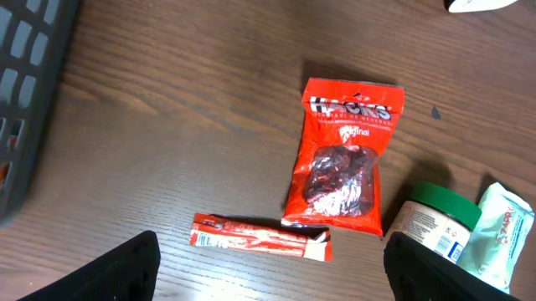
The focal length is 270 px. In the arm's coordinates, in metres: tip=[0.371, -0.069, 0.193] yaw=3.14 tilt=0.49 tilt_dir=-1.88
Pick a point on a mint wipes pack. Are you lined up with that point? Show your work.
Mint wipes pack: at (490, 255)
Going straight down, the gripper lands at: (239, 183)
Error right in the image ≈ 0.274 m
Error up in the image ≈ -0.078 m
Image right, in the arm's axes = (cos(yaw), sin(yaw)) = (cos(3.14), sin(3.14)) = (-1.000, 0.002)
Image up, in the arm's axes = (-sin(yaw), cos(yaw)) = (-0.002, -1.000)
Move = error right · image right + error up · image up = 0.274 · (-1.000, 0.002) + (-0.078) · (-0.002, -1.000) = (-0.274, 0.079) m
Goal = tip + move = (0.371, -0.069) + (-0.274, 0.079) = (0.097, 0.010) m
Length of the move = √((-0.274)² + 0.079²) = 0.285 m
Lined up (within 0.02 m)? 0.285 ≥ 0.02, so no
